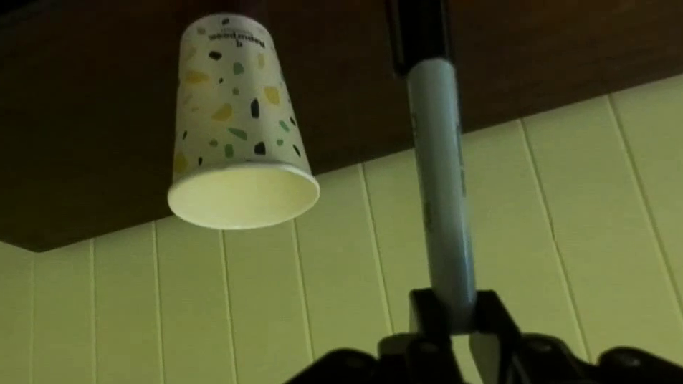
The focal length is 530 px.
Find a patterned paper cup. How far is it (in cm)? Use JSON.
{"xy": [262, 163], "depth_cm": 29.0}
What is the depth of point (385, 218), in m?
0.54
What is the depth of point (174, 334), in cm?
56.8
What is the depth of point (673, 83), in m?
0.49
